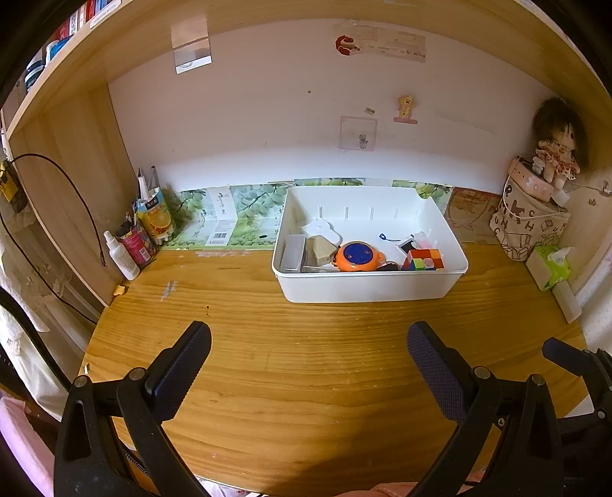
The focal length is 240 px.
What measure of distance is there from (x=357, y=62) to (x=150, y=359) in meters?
0.630

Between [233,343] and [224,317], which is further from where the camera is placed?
[224,317]

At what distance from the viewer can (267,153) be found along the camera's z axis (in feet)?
1.456

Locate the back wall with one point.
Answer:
(268, 126)

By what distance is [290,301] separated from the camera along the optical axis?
0.384 metres

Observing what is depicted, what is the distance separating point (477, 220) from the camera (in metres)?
0.511

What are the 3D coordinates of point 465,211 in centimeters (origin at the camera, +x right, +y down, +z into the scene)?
(40.9, -11.2, 49.9)

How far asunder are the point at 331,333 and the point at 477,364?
25.6cm

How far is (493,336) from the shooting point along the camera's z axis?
301 mm

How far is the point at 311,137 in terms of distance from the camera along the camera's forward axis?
1.366 feet

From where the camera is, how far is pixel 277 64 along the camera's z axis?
31.2 centimetres

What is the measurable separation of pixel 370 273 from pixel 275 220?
0.304m

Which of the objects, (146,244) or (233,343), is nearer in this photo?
(233,343)

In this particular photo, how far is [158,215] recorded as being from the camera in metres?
0.470

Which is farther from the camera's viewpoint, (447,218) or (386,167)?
(447,218)

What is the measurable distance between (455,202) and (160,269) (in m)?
0.716

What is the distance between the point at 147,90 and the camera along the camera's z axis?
32.0 centimetres

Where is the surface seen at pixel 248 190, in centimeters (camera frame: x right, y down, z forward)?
(-13.1, -14.7, 50.5)

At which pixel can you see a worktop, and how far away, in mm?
[306,401], 274 mm
